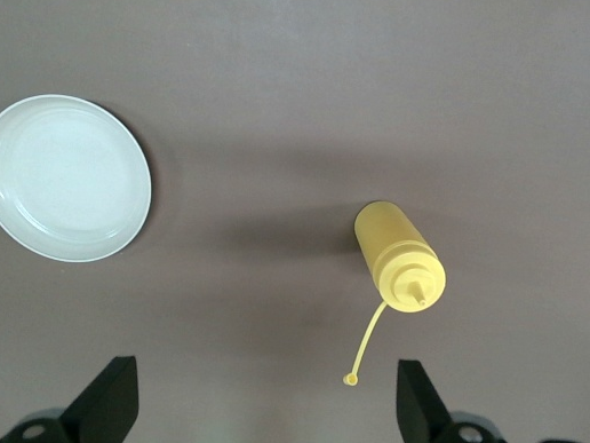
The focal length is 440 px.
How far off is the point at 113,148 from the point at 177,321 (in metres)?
0.24

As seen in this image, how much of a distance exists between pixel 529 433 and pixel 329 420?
0.30 m

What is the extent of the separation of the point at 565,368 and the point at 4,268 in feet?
2.54

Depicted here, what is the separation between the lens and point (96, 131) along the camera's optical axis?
20.29 inches

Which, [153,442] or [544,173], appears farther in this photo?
[153,442]

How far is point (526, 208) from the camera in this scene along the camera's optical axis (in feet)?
1.81

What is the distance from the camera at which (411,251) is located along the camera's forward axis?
396 millimetres

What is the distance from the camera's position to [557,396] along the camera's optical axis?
0.64 meters

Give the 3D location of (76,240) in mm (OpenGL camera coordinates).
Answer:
(-273, -24, -553)

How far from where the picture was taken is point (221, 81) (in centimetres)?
50.5

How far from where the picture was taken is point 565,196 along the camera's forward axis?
0.55 metres

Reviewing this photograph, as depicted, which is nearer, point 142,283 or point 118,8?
point 118,8

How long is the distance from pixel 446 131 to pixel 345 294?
9.55 inches

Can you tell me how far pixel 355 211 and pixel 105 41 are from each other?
35.0 cm

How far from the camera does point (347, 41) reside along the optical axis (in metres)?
0.49

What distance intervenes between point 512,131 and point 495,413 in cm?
41.0

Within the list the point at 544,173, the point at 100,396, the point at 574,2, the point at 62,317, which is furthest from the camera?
the point at 62,317

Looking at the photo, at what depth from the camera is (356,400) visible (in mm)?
638

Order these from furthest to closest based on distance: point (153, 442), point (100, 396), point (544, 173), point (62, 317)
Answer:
point (153, 442) → point (62, 317) → point (544, 173) → point (100, 396)

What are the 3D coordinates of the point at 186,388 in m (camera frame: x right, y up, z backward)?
(-0.152, -0.235, -0.631)

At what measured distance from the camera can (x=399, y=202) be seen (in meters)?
0.55

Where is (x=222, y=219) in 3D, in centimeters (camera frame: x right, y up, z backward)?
(-9.1, 0.3, -55.5)

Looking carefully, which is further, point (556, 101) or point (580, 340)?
point (580, 340)
